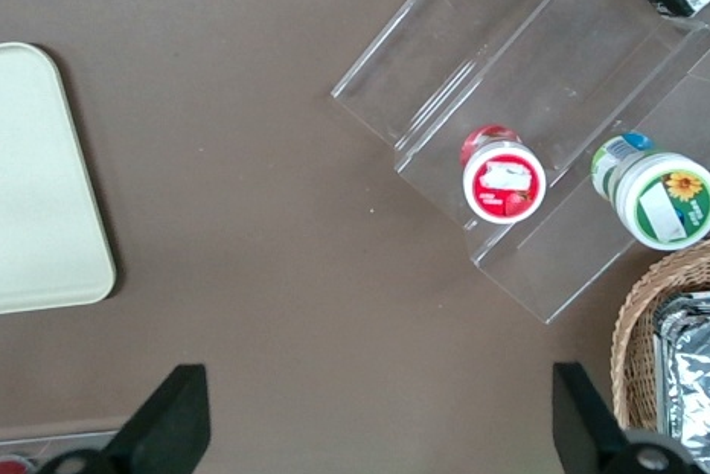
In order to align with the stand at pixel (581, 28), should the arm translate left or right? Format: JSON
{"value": "right"}
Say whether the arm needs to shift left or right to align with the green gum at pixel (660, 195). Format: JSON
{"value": "right"}
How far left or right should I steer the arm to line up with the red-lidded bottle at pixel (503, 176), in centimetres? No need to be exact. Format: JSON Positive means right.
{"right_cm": 6}
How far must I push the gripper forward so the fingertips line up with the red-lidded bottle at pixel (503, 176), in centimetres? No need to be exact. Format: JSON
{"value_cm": 24}
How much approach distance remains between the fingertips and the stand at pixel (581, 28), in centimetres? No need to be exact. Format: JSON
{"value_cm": 31}
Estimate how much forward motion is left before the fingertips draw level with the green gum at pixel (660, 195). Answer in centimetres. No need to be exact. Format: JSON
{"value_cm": 17}
